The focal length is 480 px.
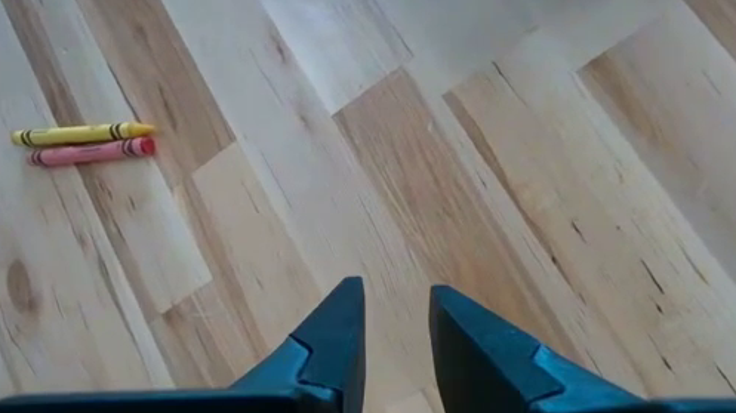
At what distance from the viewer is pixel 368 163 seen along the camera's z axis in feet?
0.682

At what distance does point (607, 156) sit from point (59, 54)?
11.10 inches

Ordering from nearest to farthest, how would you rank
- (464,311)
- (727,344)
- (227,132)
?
(464,311), (727,344), (227,132)

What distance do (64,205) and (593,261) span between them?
259 mm

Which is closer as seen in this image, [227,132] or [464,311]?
[464,311]

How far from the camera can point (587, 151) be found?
183 millimetres

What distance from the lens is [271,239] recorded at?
21.8 centimetres

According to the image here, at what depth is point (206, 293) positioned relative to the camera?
225 millimetres

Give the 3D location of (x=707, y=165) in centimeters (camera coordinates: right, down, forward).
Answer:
(12.0, -1.5, 17.1)

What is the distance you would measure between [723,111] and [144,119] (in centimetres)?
25.1

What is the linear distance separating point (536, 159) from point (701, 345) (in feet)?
0.285

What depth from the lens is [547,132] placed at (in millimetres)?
188

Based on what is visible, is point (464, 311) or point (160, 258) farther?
point (160, 258)

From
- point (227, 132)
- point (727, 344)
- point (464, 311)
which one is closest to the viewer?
point (464, 311)

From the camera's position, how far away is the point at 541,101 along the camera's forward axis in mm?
190

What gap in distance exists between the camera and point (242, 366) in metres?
0.217

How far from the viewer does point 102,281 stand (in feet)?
0.798

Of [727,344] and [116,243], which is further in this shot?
[116,243]

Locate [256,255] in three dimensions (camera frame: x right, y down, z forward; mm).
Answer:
(-51, 22, 219)

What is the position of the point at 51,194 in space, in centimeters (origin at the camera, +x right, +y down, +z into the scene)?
(-17.3, -0.6, 25.8)

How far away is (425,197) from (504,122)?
4.3 centimetres

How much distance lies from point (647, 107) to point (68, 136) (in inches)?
10.61

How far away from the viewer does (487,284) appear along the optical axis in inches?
7.45
